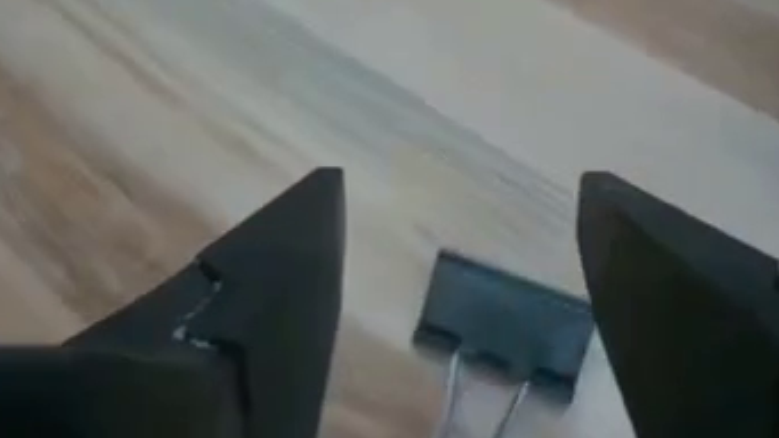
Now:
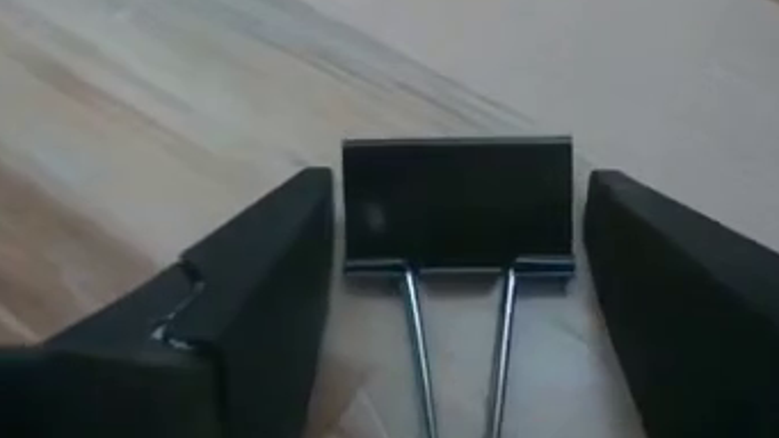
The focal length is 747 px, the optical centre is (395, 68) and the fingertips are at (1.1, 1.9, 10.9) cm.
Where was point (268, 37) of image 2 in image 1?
[398, 129]
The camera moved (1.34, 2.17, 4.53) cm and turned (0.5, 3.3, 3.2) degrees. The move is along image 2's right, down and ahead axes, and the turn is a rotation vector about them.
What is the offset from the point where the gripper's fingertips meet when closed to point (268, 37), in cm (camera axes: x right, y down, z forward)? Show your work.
Same point in image 1: (398, 129)
Lens distortion: small
With the camera's turn undone = (398, 129) rotated by (-0.5, -3.3, -3.2) degrees = (359, 137)
Shift in y = 137 - 37 = 100 px
Pixels from centre = 137 - 68 = 69 px
Depth = (focal length * move down - pixels from centre * move ahead) / shift = (747 * 2.17 - 69 * 4.53) / 100 = (1620.99 - 312.57) / 100 = 1308.42 / 100 = 13.1 cm
Right of the camera = (x - centre x) * depth / focal length = (268 - 395) * 13.1 / 747 = -2.2 cm
Down from the camera = (y - centre y) * depth / focal length = (37 - 68) * 13.1 / 747 = -0.5 cm
From the fingertips = (right, down, depth) - fingertips = (-2.2, -0.5, 13.1) - (1.1, 1.9, 10.9) = (-3.3, -2.4, 2.2) cm
Is that point where the fingertips would close? no
